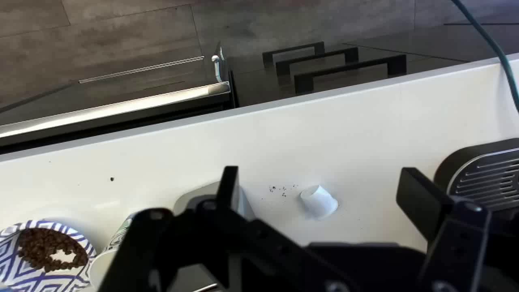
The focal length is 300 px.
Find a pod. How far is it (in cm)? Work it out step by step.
Location: (318, 202)
Edges: (310, 186), (326, 216)
Size in the image = sqrt((326 - 310)^2 + (216 - 186)^2) = 34 px
Physical size ≈ 5.6 cm
Depth = focal length * physical size / size in the image = 300 * 5.6 / 34 = 49.4 cm
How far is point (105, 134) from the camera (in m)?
0.493
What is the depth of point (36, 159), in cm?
43.6
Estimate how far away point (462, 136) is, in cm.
50.8
